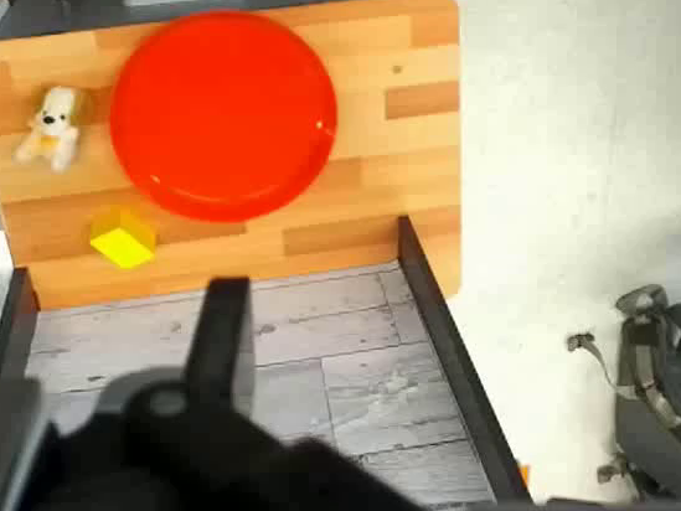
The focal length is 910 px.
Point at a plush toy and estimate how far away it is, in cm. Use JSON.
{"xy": [53, 134], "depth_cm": 70.1}
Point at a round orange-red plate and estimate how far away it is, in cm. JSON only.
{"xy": [225, 101], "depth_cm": 73.3}
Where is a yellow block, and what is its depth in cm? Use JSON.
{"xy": [119, 233], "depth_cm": 71.2}
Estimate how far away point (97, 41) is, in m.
0.706
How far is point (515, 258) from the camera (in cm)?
151.1
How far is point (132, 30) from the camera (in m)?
0.707
